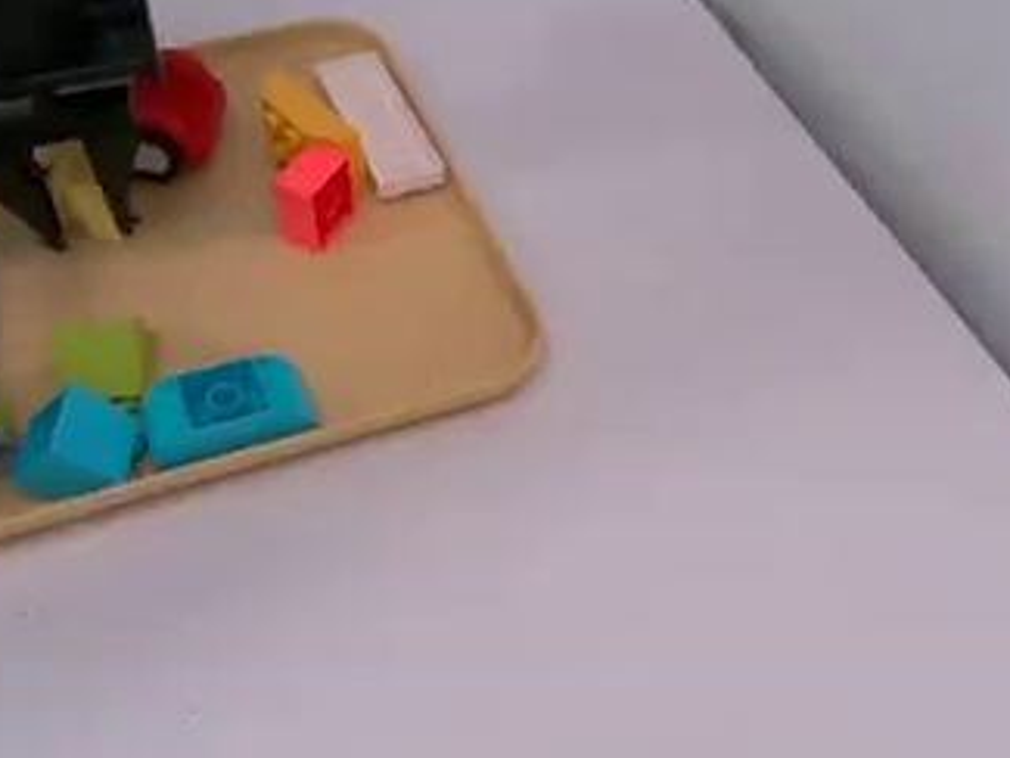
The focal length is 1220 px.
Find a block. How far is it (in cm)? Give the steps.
Position in the image: (231, 405)
Endpoints: (144, 429), (306, 385)
Size in the image = √((306 − 144)² + (429 − 385)²) = 168 px
True size ≈ 6.1 cm
Depth = focal length × true size ÷ size in the image = 1220 × 6.1 ÷ 168 = 44.3 cm
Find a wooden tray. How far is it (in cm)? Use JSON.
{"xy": [408, 321], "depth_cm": 51.4}
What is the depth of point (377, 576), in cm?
44.4
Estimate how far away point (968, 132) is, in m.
0.534
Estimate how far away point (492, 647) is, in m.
0.429
